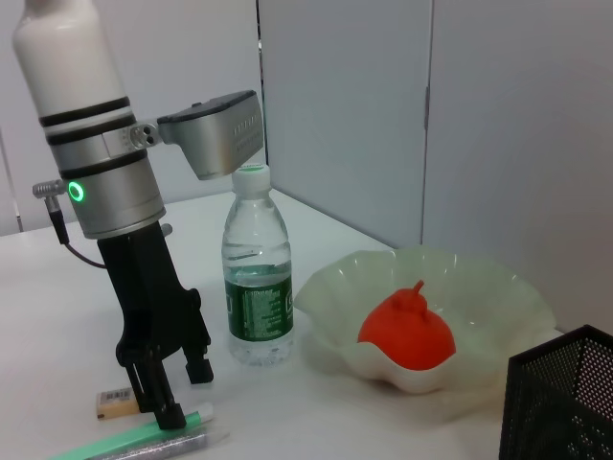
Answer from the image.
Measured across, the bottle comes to 59 mm.
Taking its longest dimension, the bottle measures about 179 mm.
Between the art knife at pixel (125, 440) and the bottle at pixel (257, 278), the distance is 156 mm.
